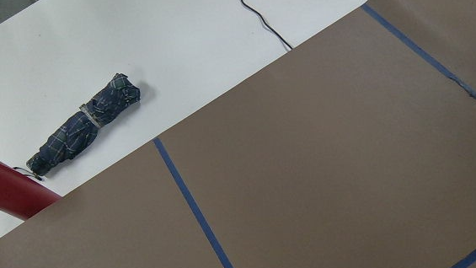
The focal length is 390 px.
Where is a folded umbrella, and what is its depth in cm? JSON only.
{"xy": [85, 125], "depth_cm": 74.2}
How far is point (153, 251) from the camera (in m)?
0.529
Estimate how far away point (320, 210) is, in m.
0.508
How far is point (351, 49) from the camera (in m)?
0.611
